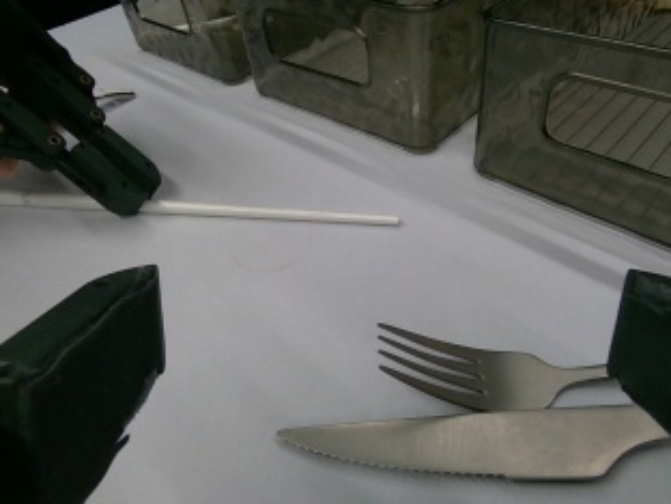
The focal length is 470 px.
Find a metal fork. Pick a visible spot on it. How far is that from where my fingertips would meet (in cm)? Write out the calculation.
Where the fingertips would meet: at (373, 281), depth ~ 11.2 cm
Metal fork: at (506, 380), depth ~ 15.7 cm
Forward = object depth - fingertip depth = 15.7 - 11.2 = 4.5 cm
Right of the fingertips ~ 4.8 cm
Down from the fingertips ~ 3.7 cm
Distance = sqrt(forward**2 + right**2 + down**2) = sqrt(4.5**2 + 4.8**2 + 3.7**2) = 7.5 cm
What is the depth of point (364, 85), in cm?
25.2
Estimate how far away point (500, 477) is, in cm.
13.7
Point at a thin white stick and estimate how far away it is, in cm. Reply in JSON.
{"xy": [1, 197], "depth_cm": 28.0}
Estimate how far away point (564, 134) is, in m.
0.250
